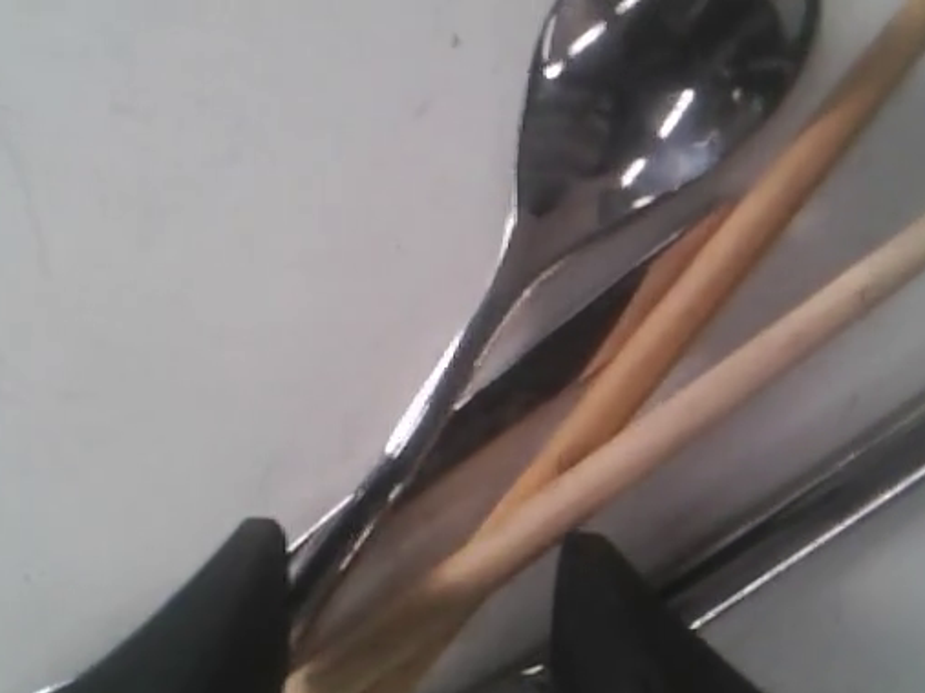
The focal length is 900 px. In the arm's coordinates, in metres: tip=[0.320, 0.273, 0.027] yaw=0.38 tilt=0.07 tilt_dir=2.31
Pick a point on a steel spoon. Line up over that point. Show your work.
Steel spoon: at (651, 90)
Where the gripper would land: (422, 643)
Error right in the image ≈ 0.026 m
Error up in the image ≈ 0.070 m
Image right, in the arm's axes = (cos(yaw), sin(yaw)) = (cos(0.38), sin(0.38)) = (0.929, 0.371)
Image up, in the arm's axes = (-sin(yaw), cos(yaw)) = (-0.371, 0.929)
Move = error right * image right + error up * image up = 0.026 * (0.929, 0.371) + 0.070 * (-0.371, 0.929) = (-0.002, 0.075) m
Target = tip + move = (0.320, 0.273) + (-0.002, 0.075) = (0.318, 0.348) m
Length of the move = sqrt((-0.002)^2 + 0.075^2) = 0.075 m
Lined up already (within 0.02 m)? 0.075 >= 0.02, so no
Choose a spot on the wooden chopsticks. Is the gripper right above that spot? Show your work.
Wooden chopsticks: at (704, 293)
Where the gripper would land: (422, 643)
Error right in the image ≈ 0.035 m
Error up in the image ≈ 0.046 m
Image right, in the arm's axes = (cos(yaw), sin(yaw)) = (cos(0.38), sin(0.38)) = (0.929, 0.371)
Image up, in the arm's axes = (-sin(yaw), cos(yaw)) = (-0.371, 0.929)
Move = error right * image right + error up * image up = 0.035 * (0.929, 0.371) + 0.046 * (-0.371, 0.929) = (0.015, 0.056) m
Target = tip + move = (0.320, 0.273) + (0.015, 0.056) = (0.335, 0.329) m
Length of the move = sqrt(0.015^2 + 0.056^2) = 0.058 m
Lined up (within 0.02 m)? 0.058 >= 0.02, so no
